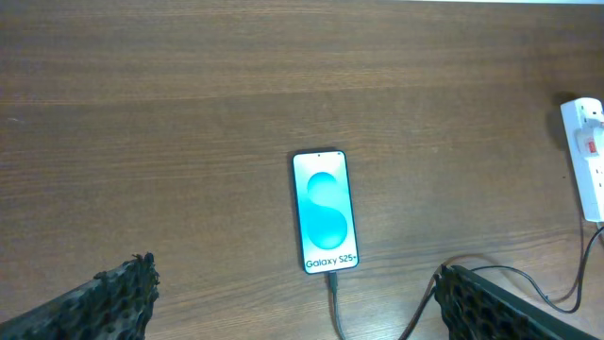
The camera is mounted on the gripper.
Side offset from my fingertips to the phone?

Right by 29 mm.

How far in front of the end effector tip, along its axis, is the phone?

281 mm.

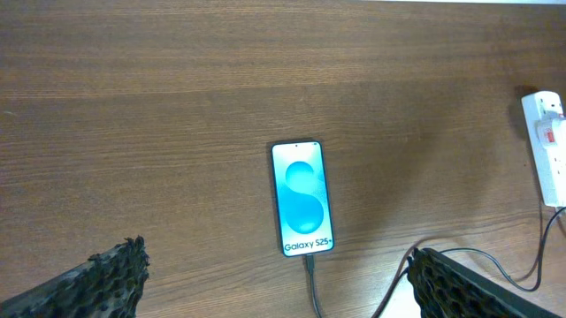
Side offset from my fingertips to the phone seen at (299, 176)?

Right by 23 mm.

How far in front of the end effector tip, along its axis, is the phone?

288 mm.

